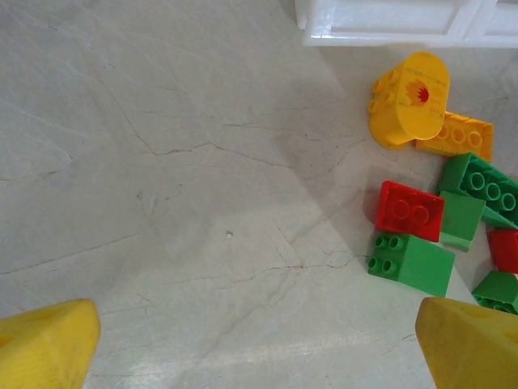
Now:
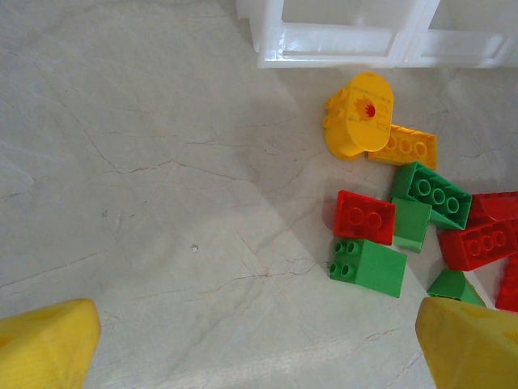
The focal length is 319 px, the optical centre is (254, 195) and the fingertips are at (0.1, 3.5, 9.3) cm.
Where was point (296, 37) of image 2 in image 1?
[346, 12]
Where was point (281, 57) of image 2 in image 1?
[328, 34]
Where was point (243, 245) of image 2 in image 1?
[278, 235]
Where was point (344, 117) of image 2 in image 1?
[394, 102]
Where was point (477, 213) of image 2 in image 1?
out of view
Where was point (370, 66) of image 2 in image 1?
[426, 45]
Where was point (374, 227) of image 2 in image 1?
[420, 221]
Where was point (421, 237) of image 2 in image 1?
[471, 234]
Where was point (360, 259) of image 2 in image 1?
[404, 255]
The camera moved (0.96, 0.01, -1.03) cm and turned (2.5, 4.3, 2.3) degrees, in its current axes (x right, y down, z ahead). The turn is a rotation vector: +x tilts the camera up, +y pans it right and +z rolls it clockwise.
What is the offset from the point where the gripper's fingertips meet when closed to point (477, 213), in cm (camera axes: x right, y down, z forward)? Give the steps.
Match in image 1: out of view, so can't triangulate
Depth ≈ 26.0 cm
Right of the camera ≈ 18.5 cm
Down from the camera ≈ 1.5 cm
Offset = (right, down, depth) − fingertips = (18.5, 1.5, 26.0) − (0.1, 3.5, 9.3) = (18.4, -2.0, 16.7) cm
Would closing now pinch that exact spot? no
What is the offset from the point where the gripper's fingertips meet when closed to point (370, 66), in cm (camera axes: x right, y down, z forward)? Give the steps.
Match in image 1: (426, 45)
Lens distortion: small
Corrected for the turn = (426, 45) rotated by (-2.5, -4.3, -2.3) degrees = (388, 61)
Parallax in x = 388 − 370 = 18 px
Pixels from centre = 388 − 254 = 134 px
Depth = (focal length × move right − pixels from centre × move ahead) ÷ parallax = (319 × 0.96 − 134 × (-1.03)) ÷ 18 = (306.24 − (-138.02)) ÷ 18 = 444.26 ÷ 18 = 24.7 cm
Right of the camera ≈ 9.1 cm
Down from the camera ≈ -10.1 cm
Offset = (right, down, depth) − fingertips = (9.1, -10.1, 24.7) − (0.1, 3.5, 9.3) = (9.0, -13.6, 15.4) cm
Would closing now pinch that exact spot? no
